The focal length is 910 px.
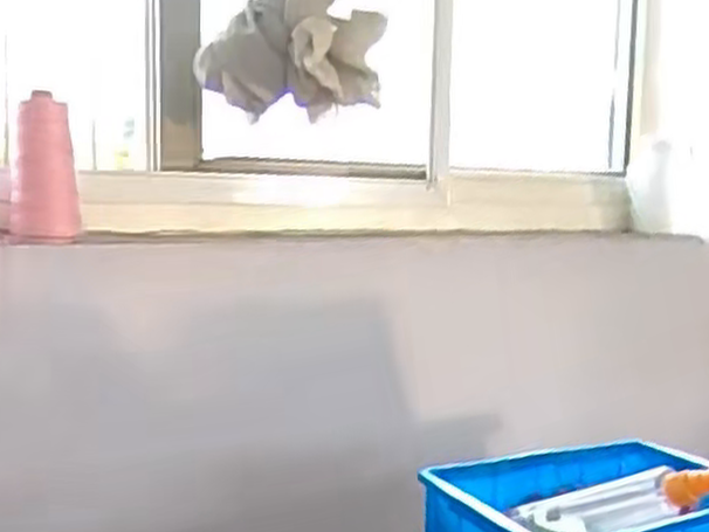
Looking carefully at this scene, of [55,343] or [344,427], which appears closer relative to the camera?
[55,343]

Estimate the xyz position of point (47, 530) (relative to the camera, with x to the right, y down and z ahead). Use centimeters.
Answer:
(-33.2, 28.6, 98.5)

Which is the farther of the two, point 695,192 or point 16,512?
point 695,192

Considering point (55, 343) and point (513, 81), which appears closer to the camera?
point (55, 343)

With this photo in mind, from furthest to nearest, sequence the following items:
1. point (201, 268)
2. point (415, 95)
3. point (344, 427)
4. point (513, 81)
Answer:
point (513, 81) → point (415, 95) → point (344, 427) → point (201, 268)

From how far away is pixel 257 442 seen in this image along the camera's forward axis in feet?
3.889

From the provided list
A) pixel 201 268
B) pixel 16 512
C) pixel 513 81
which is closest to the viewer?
pixel 16 512

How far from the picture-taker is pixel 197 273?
108.3cm

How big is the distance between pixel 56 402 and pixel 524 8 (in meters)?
0.992

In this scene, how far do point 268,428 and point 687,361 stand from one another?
781 millimetres

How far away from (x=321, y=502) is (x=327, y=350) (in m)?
0.225

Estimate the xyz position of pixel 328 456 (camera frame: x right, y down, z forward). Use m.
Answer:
(-0.036, 0.260, 1.239)

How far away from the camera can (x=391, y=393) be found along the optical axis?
1.240m

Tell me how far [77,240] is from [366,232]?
1.472ft

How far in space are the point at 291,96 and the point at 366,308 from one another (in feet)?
0.996

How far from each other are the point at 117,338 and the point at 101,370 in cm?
4.0

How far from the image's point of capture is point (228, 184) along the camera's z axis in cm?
121.7

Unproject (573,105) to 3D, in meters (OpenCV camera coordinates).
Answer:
(0.405, -0.295, 1.694)

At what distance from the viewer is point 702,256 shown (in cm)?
160.3

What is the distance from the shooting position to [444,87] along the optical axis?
1413mm

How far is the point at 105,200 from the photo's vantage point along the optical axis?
109.5cm

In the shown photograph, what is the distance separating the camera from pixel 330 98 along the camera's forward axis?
1096mm

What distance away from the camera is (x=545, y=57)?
1611 mm
